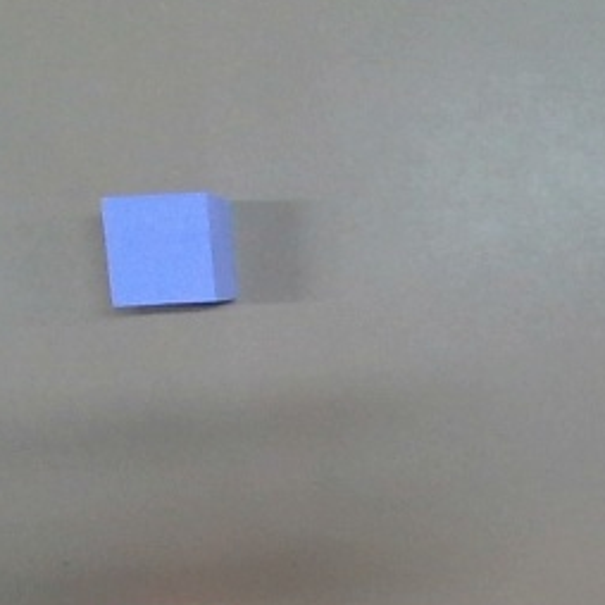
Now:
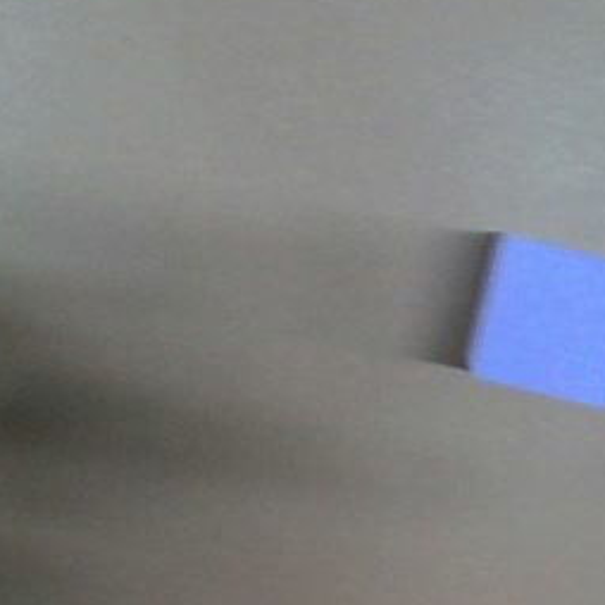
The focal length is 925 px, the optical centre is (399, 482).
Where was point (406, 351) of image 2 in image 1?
[99, 312]
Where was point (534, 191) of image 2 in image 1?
[148, 167]
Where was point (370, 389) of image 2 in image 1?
[83, 349]
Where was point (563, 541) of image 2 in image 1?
[265, 424]
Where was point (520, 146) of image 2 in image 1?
[126, 138]
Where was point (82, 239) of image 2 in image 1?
out of view
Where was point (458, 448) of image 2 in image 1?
[162, 375]
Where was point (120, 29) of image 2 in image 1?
out of view
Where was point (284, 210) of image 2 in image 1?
out of view
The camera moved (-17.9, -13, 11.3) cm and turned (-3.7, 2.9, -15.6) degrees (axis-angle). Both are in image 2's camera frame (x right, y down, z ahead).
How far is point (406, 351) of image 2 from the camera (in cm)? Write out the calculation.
Match in image 1: (99, 312)
Lens distortion: small
Without the rotation = (99, 312) rotated by (3.7, -2.9, 15.6) degrees = (109, 163)
Shift in x = 109 - 406 = -297 px
Pixels from centre = 109 - 399 = -290 px
Depth = (focal length * move right - pixels from centre * move ahead) / shift = (925 * (-17.9) - (-290) * 11.3) / (-297) = (-16557.5 - (-3277)) / (-297) = -13280.5 / (-297) = 44.7 cm
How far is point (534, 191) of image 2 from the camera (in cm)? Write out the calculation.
Match in image 1: (148, 167)
Lens distortion: small
Without the rotation = (148, 167) rotated by (3.7, -2.9, 15.6) degrees = (197, 29)
Shift in x = 197 - 534 = -337 px
Pixels from centre = 197 - 399 = -202 px
Depth = (focal length * move right - pixels from centre * move ahead) / shift = (925 * (-17.9) - (-202) * 11.3) / (-337) = (-16557.5 - (-2282.6)) / (-337) = -14274.9 / (-337) = 42.4 cm
